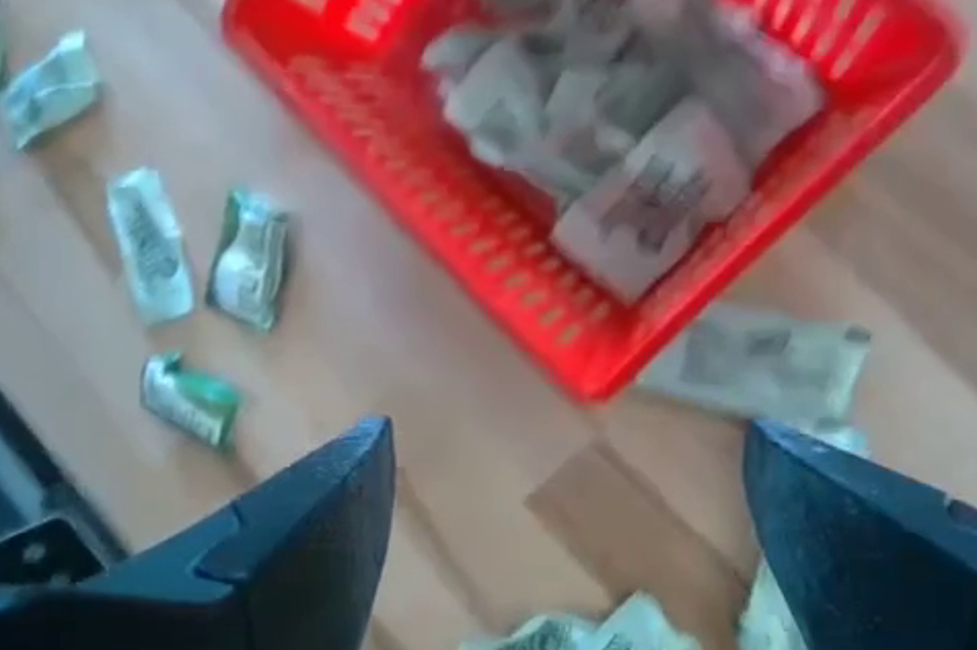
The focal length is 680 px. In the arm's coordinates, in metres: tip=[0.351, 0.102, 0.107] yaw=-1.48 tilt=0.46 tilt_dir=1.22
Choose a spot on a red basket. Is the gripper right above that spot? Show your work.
Red basket: pixel (332, 17)
Spot straight below the gripper: (695, 337)
Error right in the image ~ -0.109 m
Error up in the image ~ 0.098 m
Image right, in the arm's axes = (cos(yaw), sin(yaw)) = (cos(-1.48), sin(-1.48)) = (0.091, -0.996)
Image up, in the arm's axes = (-sin(yaw), cos(yaw)) = (0.996, 0.091)
Move = error right * image right + error up * image up = -0.109 * (0.091, -0.996) + 0.098 * (0.996, 0.091) = (0.088, 0.117) m
Goal = tip + move = (0.351, 0.102) + (0.088, 0.117) = (0.439, 0.219) m
Distance to move = sqrt(0.088**2 + 0.117**2) = 0.146 m
Lined up (within 0.02 m)? 0.146 >= 0.02, so no
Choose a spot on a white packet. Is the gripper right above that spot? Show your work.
White packet: pixel (145, 225)
Spot straight below the gripper: (695, 337)
Error right in the image ~ -0.225 m
Error up in the image ~ 0.035 m
Image right, in the arm's axes = (cos(yaw), sin(yaw)) = (cos(-1.48), sin(-1.48)) = (0.091, -0.996)
Image up, in the arm's axes = (-sin(yaw), cos(yaw)) = (0.996, 0.091)
Move = error right * image right + error up * image up = -0.225 * (0.091, -0.996) + 0.035 * (0.996, 0.091) = (0.014, 0.227) m
Goal = tip + move = (0.351, 0.102) + (0.014, 0.227) = (0.365, 0.329) m
Distance to move = sqrt(0.014**2 + 0.227**2) = 0.227 m
Lined up (within 0.02 m)? 0.227 >= 0.02, so no
